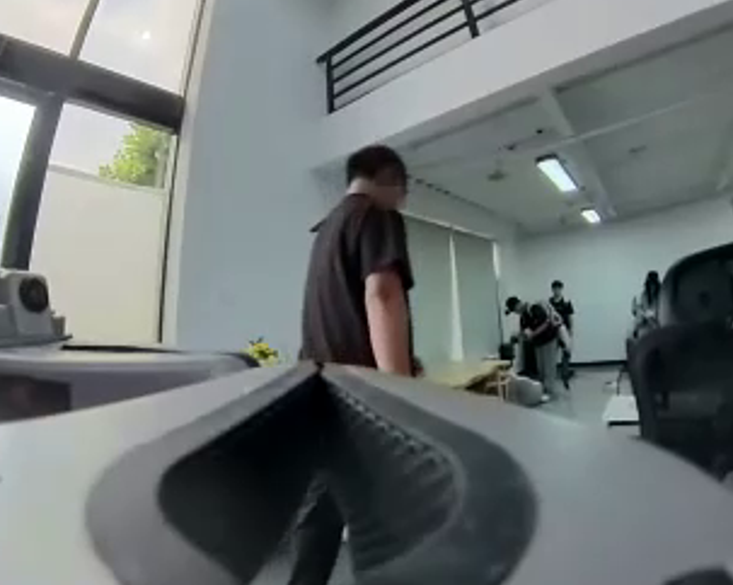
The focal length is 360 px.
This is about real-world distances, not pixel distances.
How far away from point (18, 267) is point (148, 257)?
2.731 feet

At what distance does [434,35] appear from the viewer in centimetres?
225.0

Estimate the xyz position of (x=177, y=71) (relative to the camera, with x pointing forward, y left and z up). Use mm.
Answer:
(2267, 1485, 1662)

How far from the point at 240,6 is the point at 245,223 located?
1946 millimetres

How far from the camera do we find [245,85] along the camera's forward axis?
2.450 m

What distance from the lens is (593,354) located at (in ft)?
13.813

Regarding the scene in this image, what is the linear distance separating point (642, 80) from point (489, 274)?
122.44 inches

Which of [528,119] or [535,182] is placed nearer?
[528,119]

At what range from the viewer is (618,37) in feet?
4.411

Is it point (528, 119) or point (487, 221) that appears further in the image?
point (487, 221)

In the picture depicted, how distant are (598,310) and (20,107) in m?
5.784

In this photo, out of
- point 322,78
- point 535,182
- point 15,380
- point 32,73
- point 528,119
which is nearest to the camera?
point 15,380

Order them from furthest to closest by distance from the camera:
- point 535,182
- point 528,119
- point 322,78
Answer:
1. point 535,182
2. point 322,78
3. point 528,119

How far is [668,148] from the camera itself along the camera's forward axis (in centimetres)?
270.2

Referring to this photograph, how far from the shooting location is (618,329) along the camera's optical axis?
4.004 m

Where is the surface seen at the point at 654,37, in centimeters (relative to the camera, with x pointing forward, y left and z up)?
(129.1, -150.3, 116.4)

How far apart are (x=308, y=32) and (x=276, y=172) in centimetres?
158.9

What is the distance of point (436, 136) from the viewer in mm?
2746

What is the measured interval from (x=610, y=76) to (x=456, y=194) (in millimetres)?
2243

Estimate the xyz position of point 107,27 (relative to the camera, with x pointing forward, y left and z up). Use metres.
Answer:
(1.829, 1.926, 1.841)

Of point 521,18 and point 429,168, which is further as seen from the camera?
point 429,168

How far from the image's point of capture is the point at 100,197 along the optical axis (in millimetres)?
1987

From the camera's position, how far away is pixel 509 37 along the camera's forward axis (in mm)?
1718
